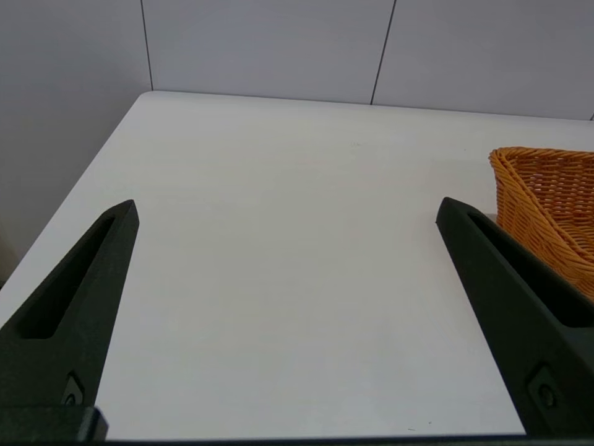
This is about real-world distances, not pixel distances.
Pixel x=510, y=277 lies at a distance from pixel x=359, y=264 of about 32.2 centimetres.
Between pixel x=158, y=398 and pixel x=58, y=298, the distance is 23.3 centimetres.
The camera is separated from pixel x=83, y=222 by 40.4 centimetres.
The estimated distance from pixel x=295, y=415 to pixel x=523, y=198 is 28.0 centimetres.
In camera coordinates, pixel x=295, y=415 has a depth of 28.5 centimetres.
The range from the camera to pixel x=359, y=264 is 41.2 centimetres.
